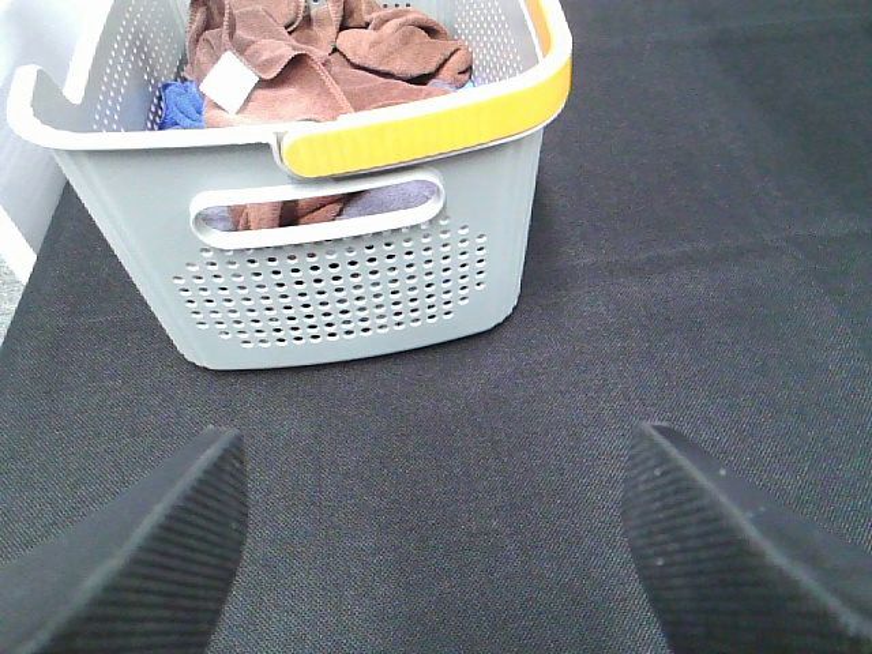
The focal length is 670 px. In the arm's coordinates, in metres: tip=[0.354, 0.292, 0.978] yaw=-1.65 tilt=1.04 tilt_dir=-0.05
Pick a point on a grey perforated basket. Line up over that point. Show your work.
Grey perforated basket: pixel (356, 286)
Where the gripper would land: below the image
Offset right in the image: about -0.048 m
Offset up in the image: about 0.193 m
Image right, in the arm's axes = (cos(yaw), sin(yaw)) = (cos(-1.65), sin(-1.65)) = (-0.079, -0.997)
Image up, in the arm's axes = (-sin(yaw), cos(yaw)) = (0.997, -0.079)
Move = offset right * image right + offset up * image up = -0.048 * (-0.079, -0.997) + 0.193 * (0.997, -0.079) = (0.196, 0.033) m
New position = tip + move = (0.354, 0.292) + (0.196, 0.033) = (0.550, 0.325) m
Distance to move = sqrt(0.196^2 + 0.033^2) = 0.199 m
Lined up to begin with (within 0.02 m)? 0.199 >= 0.02, so no
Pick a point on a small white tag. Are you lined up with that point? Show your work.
Small white tag: pixel (233, 85)
Where the gripper would land: below the image
Offset right in the image: about -0.136 m
Offset up in the image: about 0.335 m
Image right, in the arm's axes = (cos(yaw), sin(yaw)) = (cos(-1.65), sin(-1.65)) = (-0.079, -0.997)
Image up, in the arm's axes = (-sin(yaw), cos(yaw)) = (0.997, -0.079)
Move = offset right * image right + offset up * image up = -0.136 * (-0.079, -0.997) + 0.335 * (0.997, -0.079) = (0.345, 0.109) m
New position = tip + move = (0.354, 0.292) + (0.345, 0.109) = (0.699, 0.401) m
Distance to move = sqrt(0.345^2 + 0.109^2) = 0.362 m
Lined up (within 0.02 m)? 0.362 >= 0.02, so no
